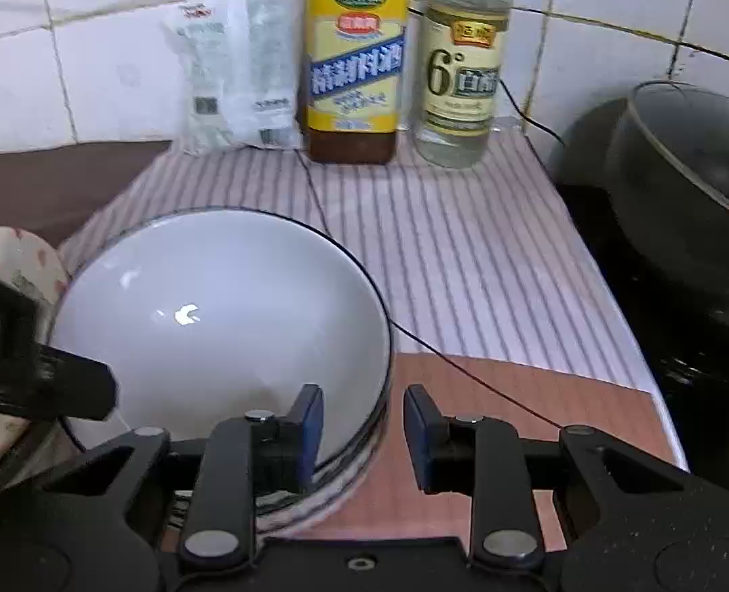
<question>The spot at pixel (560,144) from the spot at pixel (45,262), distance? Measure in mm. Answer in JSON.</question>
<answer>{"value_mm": 464}</answer>
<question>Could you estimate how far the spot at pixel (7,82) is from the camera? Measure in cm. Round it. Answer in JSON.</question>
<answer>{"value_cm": 37}</answer>
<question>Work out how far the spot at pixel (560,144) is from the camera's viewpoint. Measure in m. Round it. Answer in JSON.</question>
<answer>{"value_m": 0.47}</answer>
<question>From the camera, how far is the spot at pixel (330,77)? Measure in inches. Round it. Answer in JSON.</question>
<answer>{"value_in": 14}</answer>
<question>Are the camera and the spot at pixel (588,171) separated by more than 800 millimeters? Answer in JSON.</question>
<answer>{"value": false}</answer>
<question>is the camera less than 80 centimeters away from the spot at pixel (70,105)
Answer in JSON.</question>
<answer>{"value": true}</answer>
